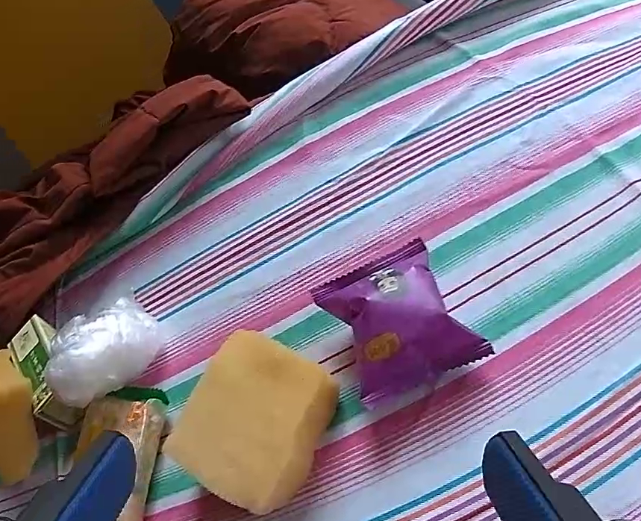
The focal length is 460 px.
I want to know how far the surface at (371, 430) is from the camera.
The z-distance from the camera to the surface at (371, 430) is 185 mm.

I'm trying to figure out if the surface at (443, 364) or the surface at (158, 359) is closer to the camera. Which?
Out of the surface at (443, 364) and the surface at (158, 359), closest to the camera is the surface at (443, 364).

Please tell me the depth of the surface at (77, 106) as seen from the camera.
The z-distance from the camera to the surface at (77, 106) is 737 mm.

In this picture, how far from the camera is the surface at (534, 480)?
The range from the camera to the surface at (534, 480) is 81 mm.

